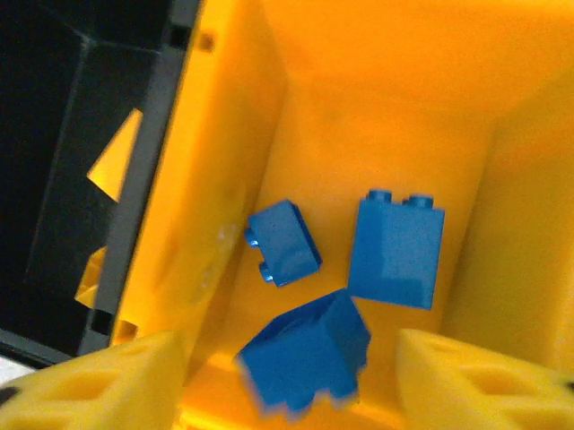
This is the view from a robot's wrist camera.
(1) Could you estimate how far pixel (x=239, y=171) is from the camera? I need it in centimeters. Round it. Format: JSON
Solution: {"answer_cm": 14}
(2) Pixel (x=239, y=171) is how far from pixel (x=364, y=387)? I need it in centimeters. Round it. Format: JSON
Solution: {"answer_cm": 11}
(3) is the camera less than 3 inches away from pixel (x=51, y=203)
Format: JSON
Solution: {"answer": false}
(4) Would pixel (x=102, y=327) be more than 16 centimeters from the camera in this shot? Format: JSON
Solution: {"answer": false}
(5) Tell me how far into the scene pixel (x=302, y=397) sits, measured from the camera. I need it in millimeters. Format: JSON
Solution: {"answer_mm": 96}
